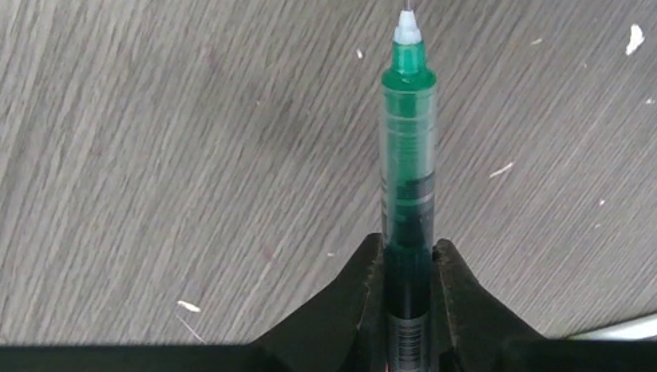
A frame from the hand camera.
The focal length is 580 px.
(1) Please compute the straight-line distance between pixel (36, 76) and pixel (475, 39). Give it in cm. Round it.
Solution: 13
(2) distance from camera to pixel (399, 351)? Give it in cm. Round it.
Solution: 12
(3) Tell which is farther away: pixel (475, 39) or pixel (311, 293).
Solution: pixel (311, 293)
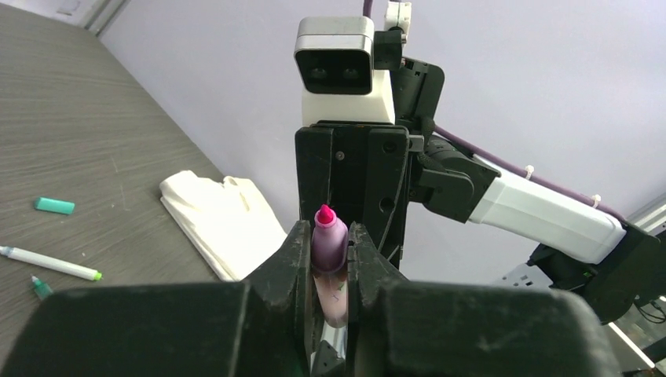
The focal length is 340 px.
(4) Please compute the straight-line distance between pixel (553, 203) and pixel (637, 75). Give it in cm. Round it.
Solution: 49
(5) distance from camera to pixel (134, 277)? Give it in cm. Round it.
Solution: 37
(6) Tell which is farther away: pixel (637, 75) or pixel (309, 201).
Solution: pixel (637, 75)
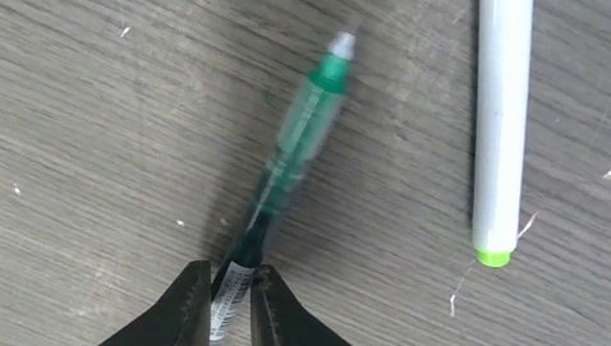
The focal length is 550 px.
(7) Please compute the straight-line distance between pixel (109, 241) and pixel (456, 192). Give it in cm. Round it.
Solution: 9
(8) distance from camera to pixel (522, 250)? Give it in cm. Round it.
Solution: 14
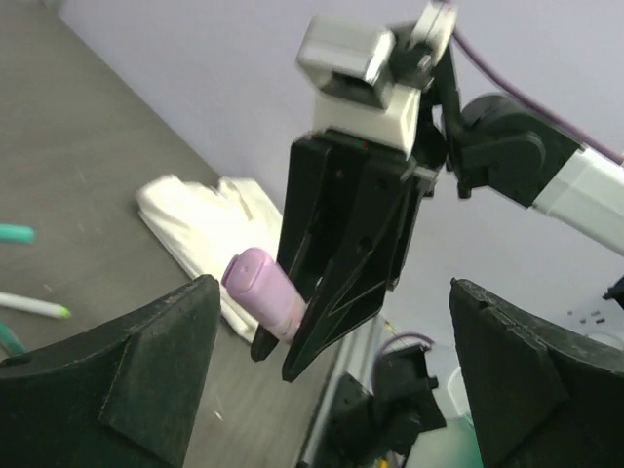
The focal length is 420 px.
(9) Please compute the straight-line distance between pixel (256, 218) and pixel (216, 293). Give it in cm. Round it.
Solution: 51
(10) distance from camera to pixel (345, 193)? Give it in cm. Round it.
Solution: 23
